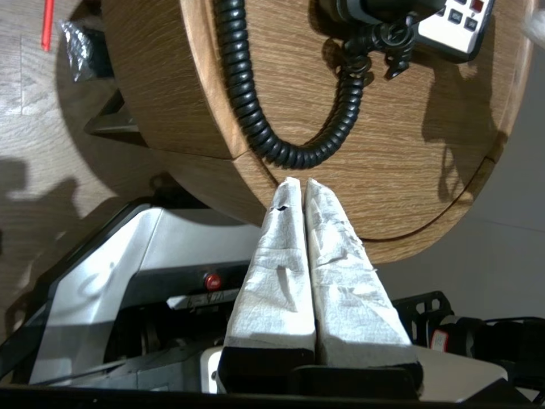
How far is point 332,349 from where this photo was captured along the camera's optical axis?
2.80 inches

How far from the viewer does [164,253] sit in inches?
21.86

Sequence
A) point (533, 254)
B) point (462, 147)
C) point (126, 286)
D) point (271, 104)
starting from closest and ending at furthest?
1. point (271, 104)
2. point (462, 147)
3. point (126, 286)
4. point (533, 254)

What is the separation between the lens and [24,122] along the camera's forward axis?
64.5 cm

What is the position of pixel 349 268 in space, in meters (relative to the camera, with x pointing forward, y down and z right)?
(0.091, 0.016, 0.019)

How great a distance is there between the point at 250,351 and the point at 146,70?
0.223 m

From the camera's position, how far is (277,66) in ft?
0.728

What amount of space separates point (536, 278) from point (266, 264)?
3.018ft

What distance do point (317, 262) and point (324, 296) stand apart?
1.2 centimetres

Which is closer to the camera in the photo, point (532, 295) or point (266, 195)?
point (266, 195)

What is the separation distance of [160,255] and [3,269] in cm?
36.8

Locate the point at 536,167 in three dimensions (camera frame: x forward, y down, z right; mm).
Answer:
(790, -79, 565)

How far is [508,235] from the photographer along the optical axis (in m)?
0.837

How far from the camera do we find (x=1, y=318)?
2.293ft

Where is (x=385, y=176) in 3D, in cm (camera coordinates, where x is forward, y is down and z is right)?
(30.3, -2.2, 9.2)

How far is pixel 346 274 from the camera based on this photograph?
89 millimetres

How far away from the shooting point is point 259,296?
0.079 metres

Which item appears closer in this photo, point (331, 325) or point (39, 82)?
point (331, 325)

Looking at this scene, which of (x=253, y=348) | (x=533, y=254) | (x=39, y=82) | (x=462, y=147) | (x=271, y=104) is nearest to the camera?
(x=253, y=348)

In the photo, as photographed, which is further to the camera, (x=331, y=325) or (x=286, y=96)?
(x=286, y=96)

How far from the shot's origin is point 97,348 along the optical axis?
541 mm

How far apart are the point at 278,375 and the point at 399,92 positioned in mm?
277

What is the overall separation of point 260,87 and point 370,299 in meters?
0.164
